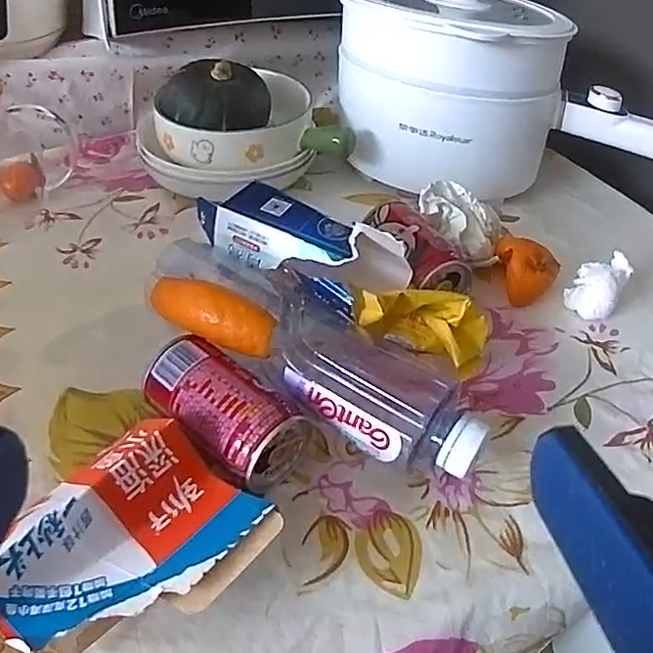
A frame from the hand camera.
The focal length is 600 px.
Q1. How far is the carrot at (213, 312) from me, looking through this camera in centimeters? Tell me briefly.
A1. Roughly 32.5 cm from the viewpoint.

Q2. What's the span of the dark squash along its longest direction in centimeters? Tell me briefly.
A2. 10.1 cm.

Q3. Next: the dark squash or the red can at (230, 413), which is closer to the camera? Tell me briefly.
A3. The red can, it seems.

